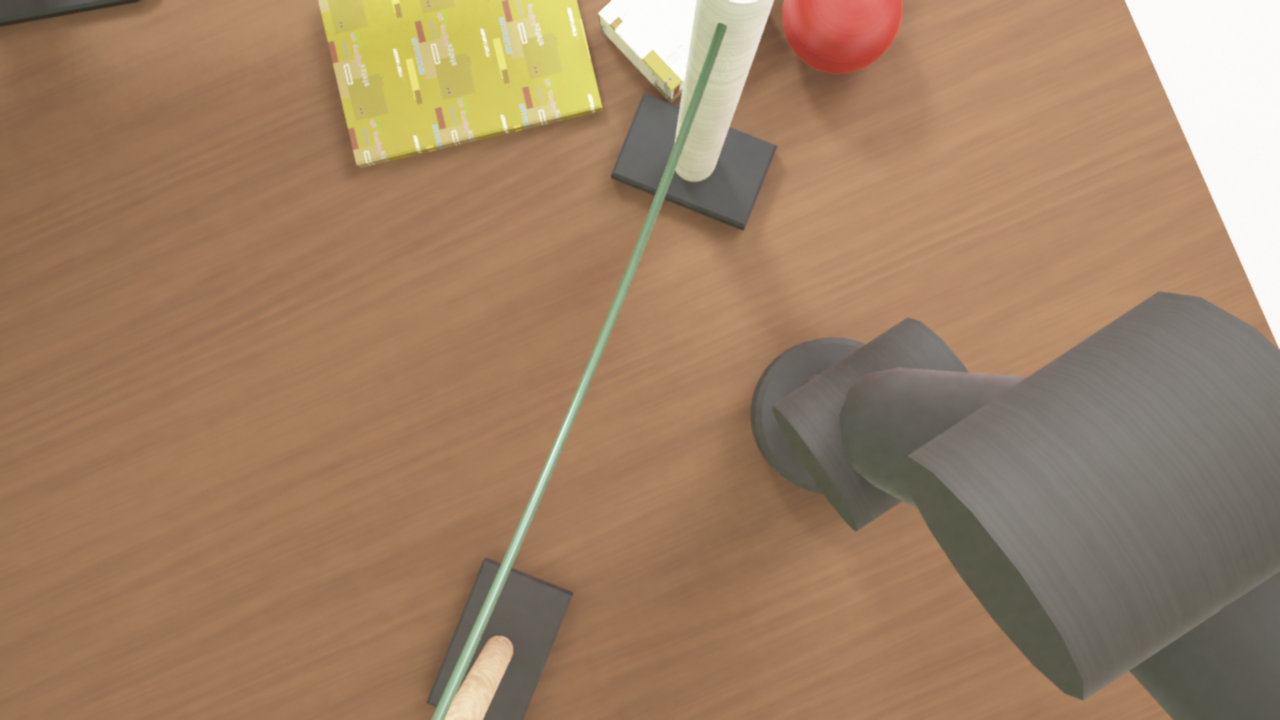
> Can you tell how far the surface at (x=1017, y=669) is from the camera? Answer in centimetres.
66.8 centimeters
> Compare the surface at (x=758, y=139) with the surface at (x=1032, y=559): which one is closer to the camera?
the surface at (x=1032, y=559)
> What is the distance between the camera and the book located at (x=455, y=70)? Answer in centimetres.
66.7 centimeters
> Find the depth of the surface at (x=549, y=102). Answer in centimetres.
66.7 centimeters
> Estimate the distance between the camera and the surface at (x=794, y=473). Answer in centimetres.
63.6 centimeters
